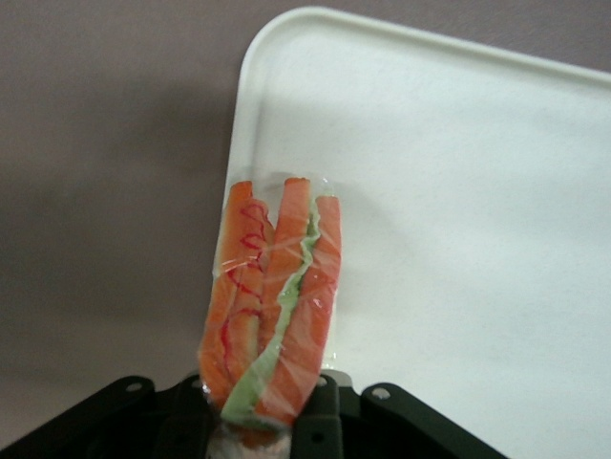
> How far is the spot at pixel (69, 439) to the spot at pixel (258, 277)? Answer in meters.
0.064
> Need the camera-distance difference: the spot at pixel (258, 277) minus the spot at pixel (69, 439). Answer in meters.
0.032
> Tell me how much more distant the spot at pixel (59, 329) is than the spot at pixel (591, 168). Answer in meters.
0.053
> Report the depth value at the spot at pixel (25, 120). Answer in meters.
0.200
> How much distance separates the camera from the spot at pixel (64, 27)? Answer in meters.
0.183
> Need depth of the spot at pixel (278, 182) from the camera. Answer in meters.
0.202
